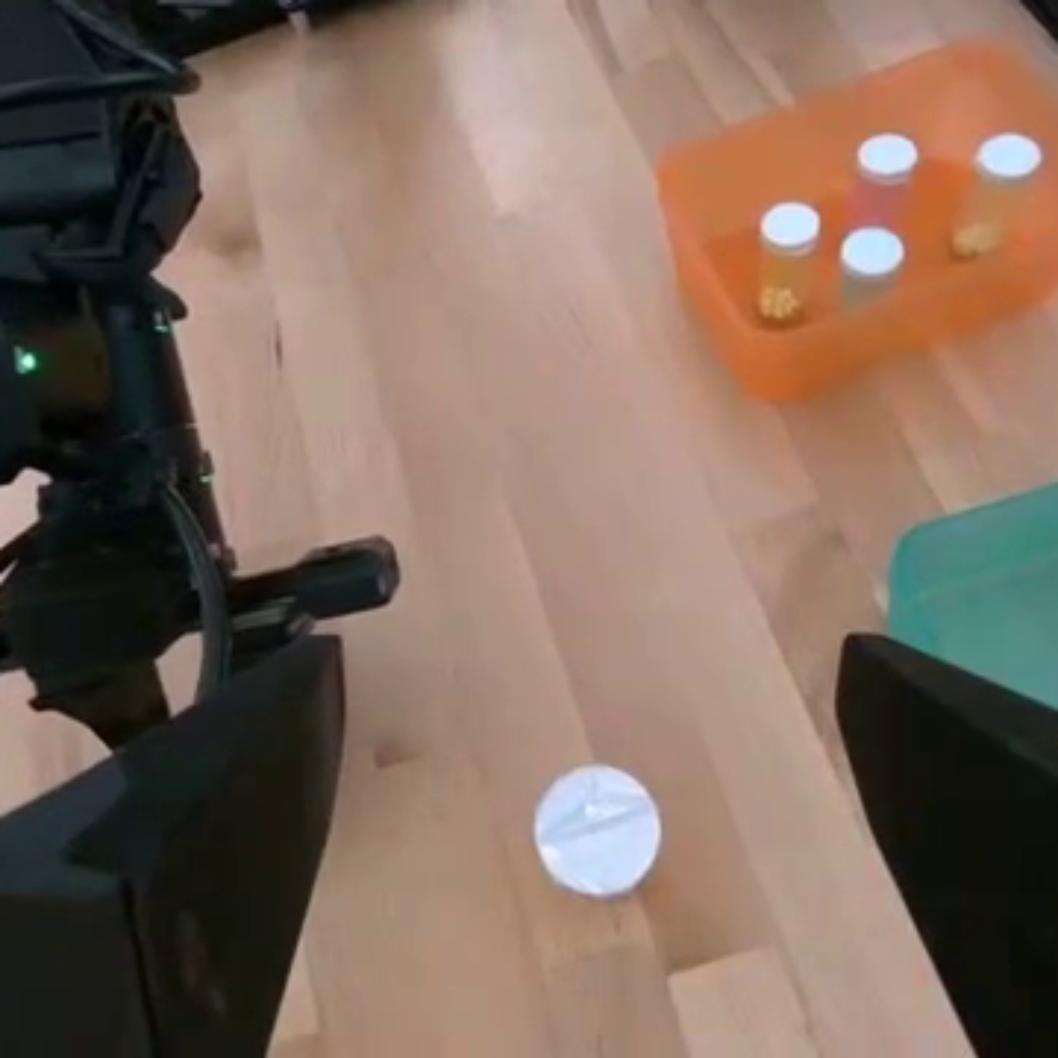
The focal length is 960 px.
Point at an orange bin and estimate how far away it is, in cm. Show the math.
Position in the image: (965, 92)
Opposite edges: (847, 87), (944, 339)
Size in pixels = sqrt((944 - 847)**2 + (339 - 87)**2) = 270 px
Actual size ~ 14.0 cm
Depth = focal length * actual size / size in pixels = 960 * 14.0 / 270 = 49.8 cm
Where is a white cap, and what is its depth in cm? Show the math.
Position in the image: (598, 818)
Opposite edges: (598, 765), (598, 897)
Size in pixels = 897 - 765 = 132 px
Actual size ~ 4.6 cm
Depth = focal length * actual size / size in pixels = 960 * 4.6 / 132 = 33.5 cm
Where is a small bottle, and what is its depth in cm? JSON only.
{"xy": [1009, 160], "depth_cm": 44.8}
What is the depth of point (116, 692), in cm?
33.9
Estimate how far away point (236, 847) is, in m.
0.08
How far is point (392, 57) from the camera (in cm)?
66.3
